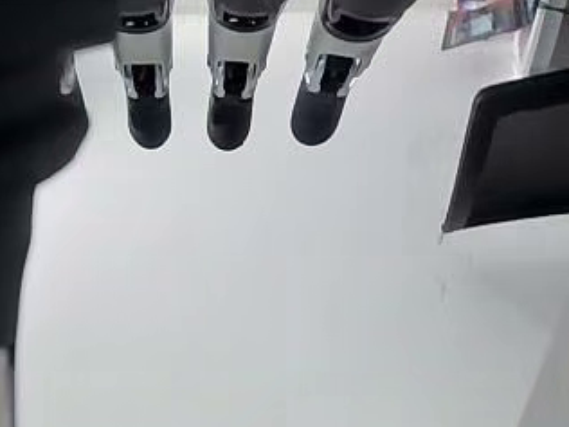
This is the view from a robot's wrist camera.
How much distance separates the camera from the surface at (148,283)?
~40.7 inches.
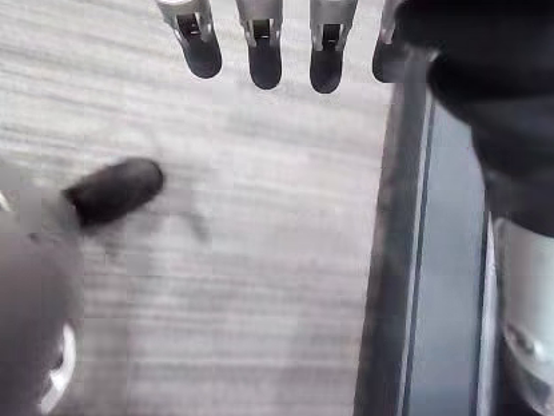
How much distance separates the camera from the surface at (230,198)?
~23.4 inches.
